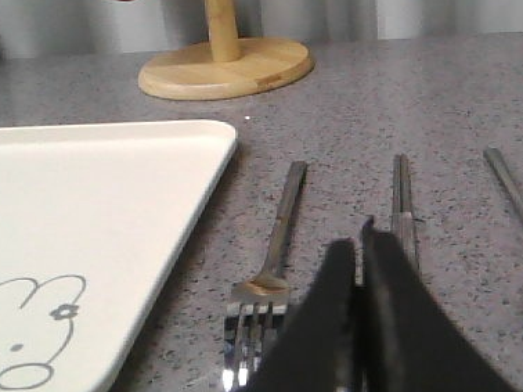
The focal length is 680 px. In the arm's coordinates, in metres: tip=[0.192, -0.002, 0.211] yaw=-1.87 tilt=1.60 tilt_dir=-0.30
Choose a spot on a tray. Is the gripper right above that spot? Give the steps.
Tray: at (53, 230)
Where the gripper would land: below the image
Error right in the image ≈ -0.167 m
Error up in the image ≈ 0.213 m
Image right, in the arm's axes = (cos(yaw), sin(yaw)) = (cos(-1.87), sin(-1.87)) = (-0.295, -0.956)
Image up, in the arm's axes = (-sin(yaw), cos(yaw)) = (0.956, -0.295)
Move = error right × image right + error up × image up = -0.167 × (-0.295, -0.956) + 0.213 × (0.956, -0.295) = (0.253, 0.097) m
Target = tip + move = (0.192, -0.002) + (0.253, 0.097) = (0.445, 0.095) m
Distance to move = √(0.253² + 0.097²) = 0.271 m
Lined up (within 0.02 m)? 0.271 ≥ 0.02, so no
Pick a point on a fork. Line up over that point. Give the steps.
Fork: at (259, 299)
Where the gripper would land: below the image
Error right in the image ≈ -0.046 m
Error up in the image ≈ 0.121 m
Image right, in the arm's axes = (cos(yaw), sin(yaw)) = (cos(-1.87), sin(-1.87)) = (-0.295, -0.956)
Image up, in the arm's axes = (-sin(yaw), cos(yaw)) = (0.956, -0.295)
Move = error right × image right + error up × image up = -0.046 × (-0.295, -0.956) + 0.121 × (0.956, -0.295) = (0.129, 0.008) m
Target = tip + move = (0.192, -0.002) + (0.129, 0.008) = (0.321, 0.006) m
Distance to move = √(0.129² + 0.008²) = 0.129 m
Lined up before moving (within 0.02 m)? 0.129 ≥ 0.02, so no
